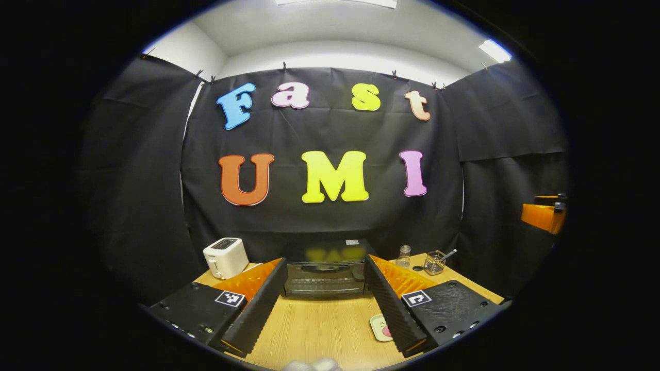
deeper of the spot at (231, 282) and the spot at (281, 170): the spot at (281, 170)
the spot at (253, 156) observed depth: 80.1 centimetres
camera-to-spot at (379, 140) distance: 89.2 centimetres
